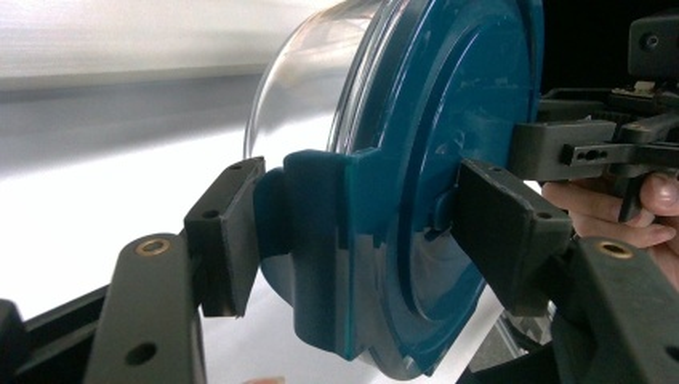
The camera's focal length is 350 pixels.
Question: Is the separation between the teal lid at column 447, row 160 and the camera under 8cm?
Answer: Nope

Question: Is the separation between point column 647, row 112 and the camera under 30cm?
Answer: Yep

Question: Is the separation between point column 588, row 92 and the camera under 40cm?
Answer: Yep

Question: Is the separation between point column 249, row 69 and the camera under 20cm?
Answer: Nope

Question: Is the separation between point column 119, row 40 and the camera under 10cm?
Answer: Nope

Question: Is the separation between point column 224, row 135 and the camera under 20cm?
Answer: Nope

